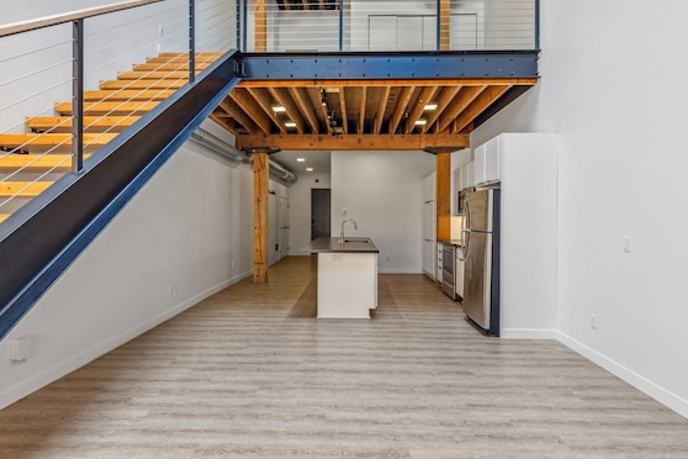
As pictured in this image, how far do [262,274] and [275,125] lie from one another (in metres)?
2.89

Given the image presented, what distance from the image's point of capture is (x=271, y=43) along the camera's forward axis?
812cm

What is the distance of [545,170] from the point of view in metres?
4.19

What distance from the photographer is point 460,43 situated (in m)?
7.26

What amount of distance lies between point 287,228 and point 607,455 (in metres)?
12.0

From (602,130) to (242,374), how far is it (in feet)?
12.2

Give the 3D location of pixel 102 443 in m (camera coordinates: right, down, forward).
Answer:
(-1.36, 1.21, 2.26)

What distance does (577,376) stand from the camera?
321cm

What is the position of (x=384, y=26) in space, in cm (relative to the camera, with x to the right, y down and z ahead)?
(78, -393, 755)

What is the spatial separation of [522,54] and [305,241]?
10.2m

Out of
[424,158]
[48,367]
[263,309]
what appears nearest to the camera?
[48,367]

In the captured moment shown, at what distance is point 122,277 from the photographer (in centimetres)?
395

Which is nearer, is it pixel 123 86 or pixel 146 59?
pixel 123 86

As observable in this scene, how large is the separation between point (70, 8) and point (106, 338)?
9.80 feet

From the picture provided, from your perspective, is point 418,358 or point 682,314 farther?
point 418,358

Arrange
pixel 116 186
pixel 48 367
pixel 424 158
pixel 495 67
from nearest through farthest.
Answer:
pixel 116 186
pixel 48 367
pixel 495 67
pixel 424 158

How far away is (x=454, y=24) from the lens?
7459 mm

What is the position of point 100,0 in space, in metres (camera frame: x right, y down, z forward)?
(-2.40, -2.25, 3.86)

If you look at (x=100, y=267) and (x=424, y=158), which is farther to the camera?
(x=424, y=158)

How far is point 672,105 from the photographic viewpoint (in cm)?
267

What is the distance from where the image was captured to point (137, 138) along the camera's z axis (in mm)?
2562

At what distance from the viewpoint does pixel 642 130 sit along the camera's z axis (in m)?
2.94

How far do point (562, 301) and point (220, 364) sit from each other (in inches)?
135
